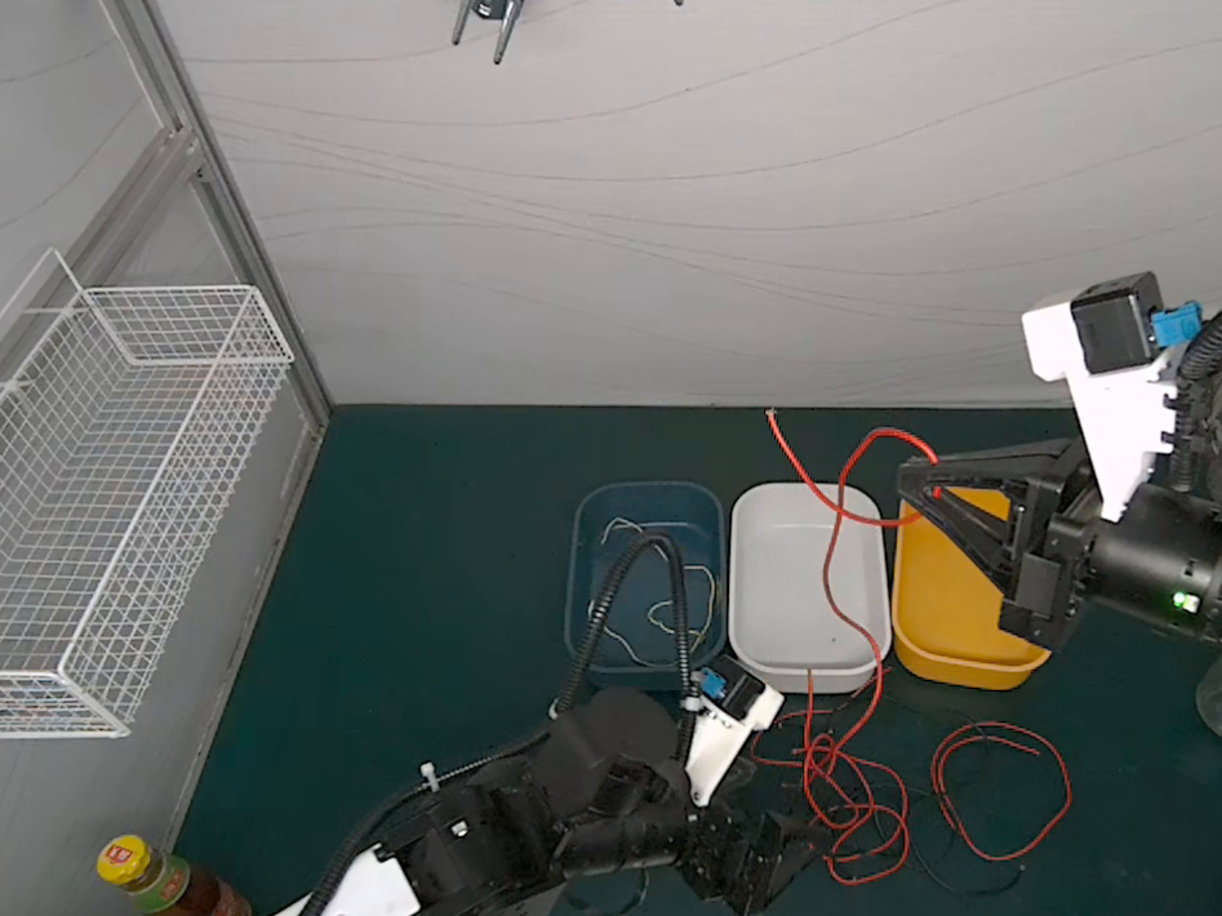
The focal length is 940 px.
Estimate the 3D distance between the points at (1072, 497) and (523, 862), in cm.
36.1
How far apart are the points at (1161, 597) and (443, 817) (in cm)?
39.8
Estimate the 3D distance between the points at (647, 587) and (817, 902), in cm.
37.8
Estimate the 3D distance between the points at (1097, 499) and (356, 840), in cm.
42.3
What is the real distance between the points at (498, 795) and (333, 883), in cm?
10.4
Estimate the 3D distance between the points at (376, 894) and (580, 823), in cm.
11.2
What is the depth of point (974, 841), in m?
0.875
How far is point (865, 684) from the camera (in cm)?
96.8
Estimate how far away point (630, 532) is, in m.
1.106
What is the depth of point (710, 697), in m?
0.629
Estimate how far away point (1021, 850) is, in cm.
86.0
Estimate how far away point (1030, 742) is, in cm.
94.7
